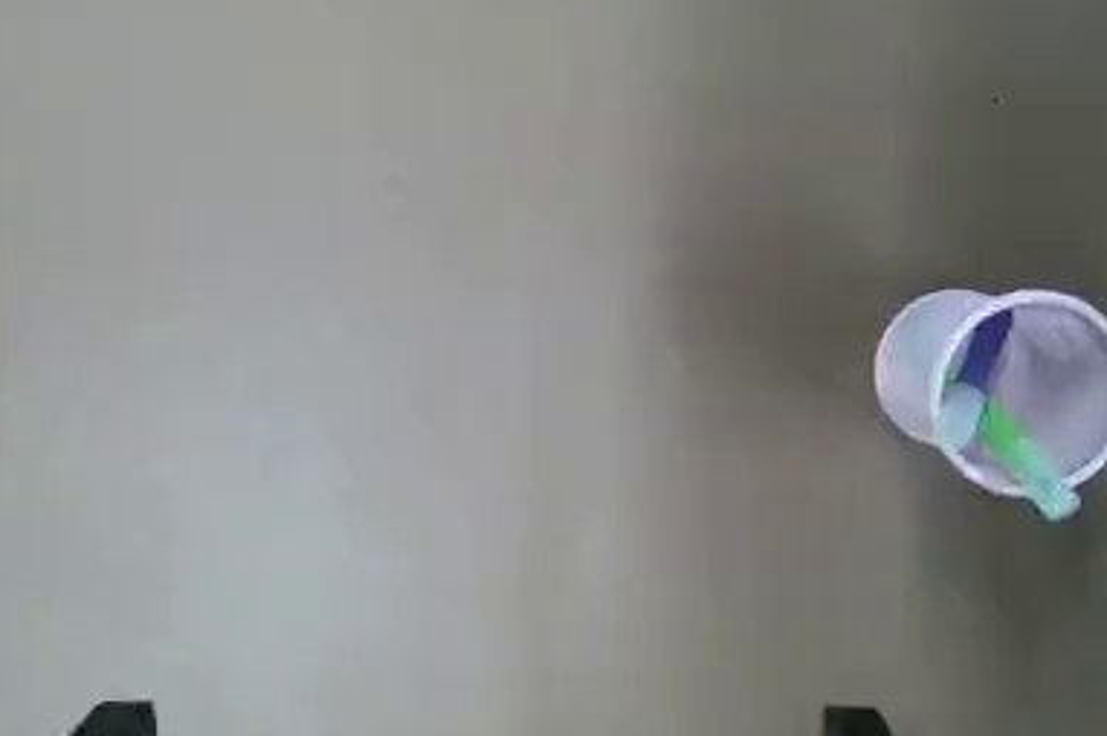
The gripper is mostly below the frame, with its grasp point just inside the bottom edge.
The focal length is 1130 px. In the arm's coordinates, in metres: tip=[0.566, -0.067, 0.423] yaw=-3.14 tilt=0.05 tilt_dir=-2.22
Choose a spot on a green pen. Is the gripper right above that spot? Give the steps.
Green pen: at (1018, 456)
Where the gripper would land: (527, 387)
Offset right in the image ≈ 0.214 m
Offset up in the image ≈ -0.021 m
Image right, in the arm's axes = (cos(yaw), sin(yaw)) = (cos(-3.14), sin(-3.14)) = (-1.000, -0.002)
Image up, in the arm's axes = (-sin(yaw), cos(yaw)) = (0.002, -1.000)
Move = offset right × image right + offset up × image up = 0.214 × (-1.000, -0.002) + (-0.021) × (0.002, -1.000) = (-0.214, 0.021) m
Goal = tip + move = (0.566, -0.067) + (-0.214, 0.021) = (0.352, -0.046) m
Distance to move = √((-0.214)² + 0.021²) = 0.215 m
Lined up (within 0.02 m)? 0.215 ≥ 0.02, so no
